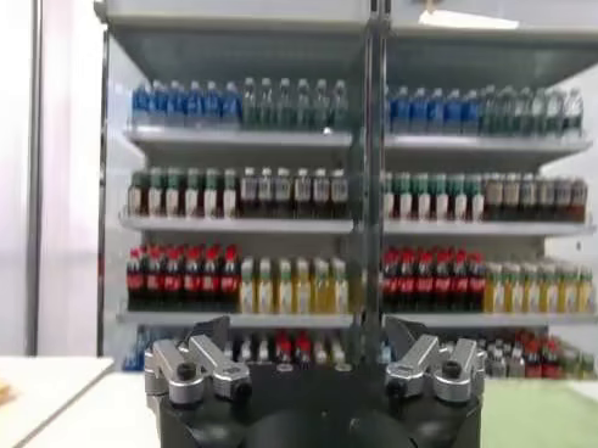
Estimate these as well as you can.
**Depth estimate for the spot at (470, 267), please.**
roughly 1.59 metres

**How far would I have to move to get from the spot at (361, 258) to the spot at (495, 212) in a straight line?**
roughly 0.61 metres

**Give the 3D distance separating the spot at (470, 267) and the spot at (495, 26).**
roughly 0.91 metres

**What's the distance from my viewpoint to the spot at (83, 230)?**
roughly 2.14 metres

